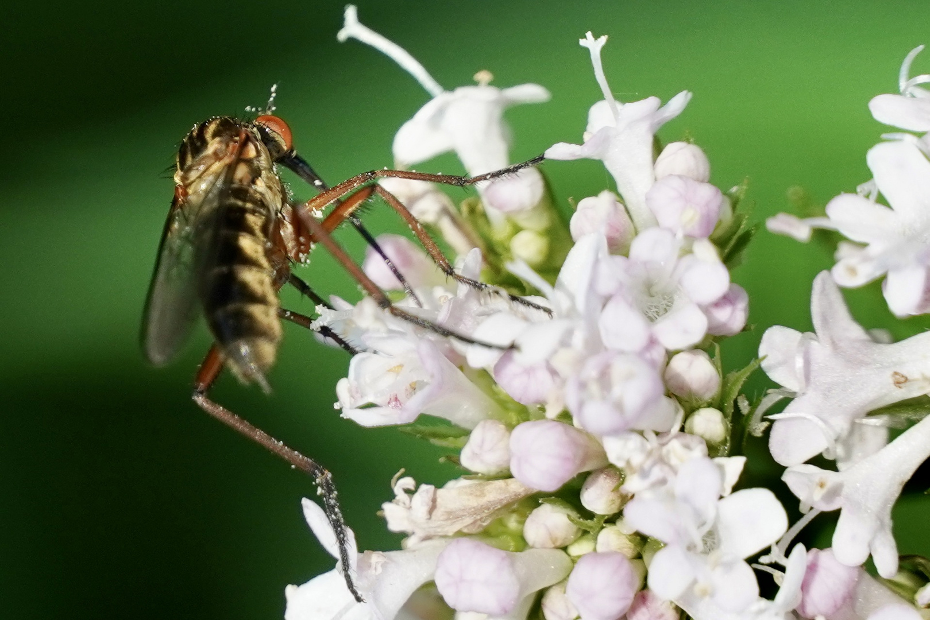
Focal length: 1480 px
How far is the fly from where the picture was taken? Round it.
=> 5 cm
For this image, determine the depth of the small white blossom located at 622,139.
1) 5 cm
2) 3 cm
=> 1)
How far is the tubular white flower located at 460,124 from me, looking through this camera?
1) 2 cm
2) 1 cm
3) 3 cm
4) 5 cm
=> 4)
